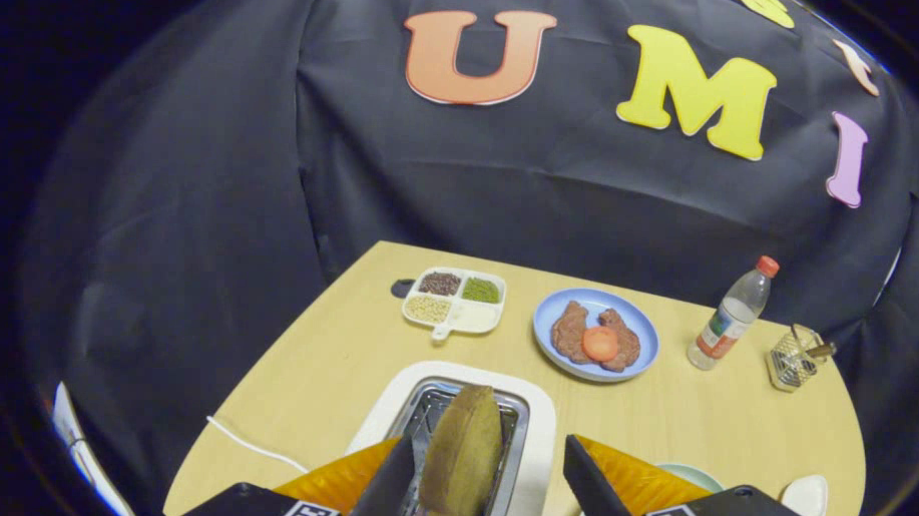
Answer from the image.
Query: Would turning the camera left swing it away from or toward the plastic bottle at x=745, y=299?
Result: Away from.
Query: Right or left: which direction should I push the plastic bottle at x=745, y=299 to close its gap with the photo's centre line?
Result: Left.
